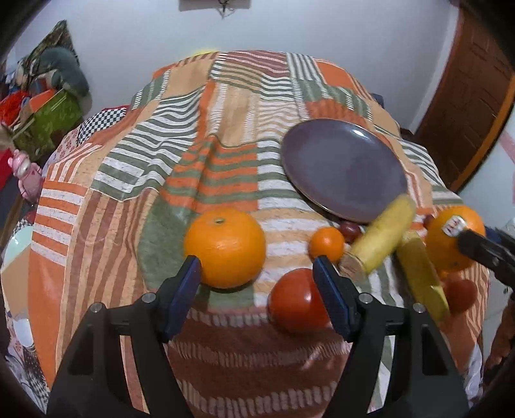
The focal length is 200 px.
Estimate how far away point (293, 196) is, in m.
0.22
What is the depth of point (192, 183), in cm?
21.2
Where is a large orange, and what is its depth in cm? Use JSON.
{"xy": [226, 238], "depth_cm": 13.2}
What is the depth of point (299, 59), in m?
0.50
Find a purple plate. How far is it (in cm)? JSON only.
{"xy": [338, 164], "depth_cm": 26.0}
